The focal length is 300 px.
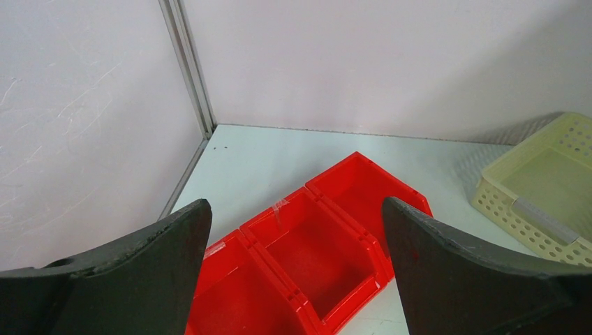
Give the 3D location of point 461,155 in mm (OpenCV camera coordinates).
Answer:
(341, -25, 622)

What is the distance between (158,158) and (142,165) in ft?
0.15

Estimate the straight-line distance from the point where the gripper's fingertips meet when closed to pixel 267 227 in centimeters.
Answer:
31.3

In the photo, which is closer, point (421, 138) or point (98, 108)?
point (98, 108)

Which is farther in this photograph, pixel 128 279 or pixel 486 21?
pixel 486 21

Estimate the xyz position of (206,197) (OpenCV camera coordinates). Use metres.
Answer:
(-0.172, 0.056, 0.564)

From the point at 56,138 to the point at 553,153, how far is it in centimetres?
85.7

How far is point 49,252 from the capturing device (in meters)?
0.37

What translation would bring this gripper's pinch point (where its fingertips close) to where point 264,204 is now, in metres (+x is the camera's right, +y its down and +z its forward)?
(-0.060, 0.048, 0.399)

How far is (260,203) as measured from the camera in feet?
1.80

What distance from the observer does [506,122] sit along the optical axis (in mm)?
620

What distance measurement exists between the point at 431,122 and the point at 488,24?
0.21 meters

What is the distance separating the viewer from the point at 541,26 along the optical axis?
49.1 centimetres

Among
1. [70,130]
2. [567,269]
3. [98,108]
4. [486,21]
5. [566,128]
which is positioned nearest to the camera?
[567,269]

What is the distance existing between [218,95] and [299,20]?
0.822ft

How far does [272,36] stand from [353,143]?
0.901ft

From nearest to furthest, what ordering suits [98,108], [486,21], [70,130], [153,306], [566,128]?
[153,306]
[70,130]
[98,108]
[486,21]
[566,128]

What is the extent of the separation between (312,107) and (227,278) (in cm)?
39.5

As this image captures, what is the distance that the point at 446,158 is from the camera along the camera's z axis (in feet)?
2.02

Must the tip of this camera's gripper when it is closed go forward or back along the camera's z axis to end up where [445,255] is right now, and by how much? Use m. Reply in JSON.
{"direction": "back", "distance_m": 0.065}

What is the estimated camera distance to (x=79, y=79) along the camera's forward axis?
1.261ft

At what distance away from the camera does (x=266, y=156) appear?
639 mm

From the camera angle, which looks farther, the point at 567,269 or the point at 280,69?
the point at 280,69

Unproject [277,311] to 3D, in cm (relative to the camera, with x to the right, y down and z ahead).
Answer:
(-2.8, 19.5, 40.6)

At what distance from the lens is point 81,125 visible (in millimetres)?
394

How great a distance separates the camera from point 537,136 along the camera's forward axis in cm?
53.5

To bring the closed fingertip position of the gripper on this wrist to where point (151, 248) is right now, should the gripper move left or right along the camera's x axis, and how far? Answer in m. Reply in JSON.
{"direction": "left", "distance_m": 0.043}
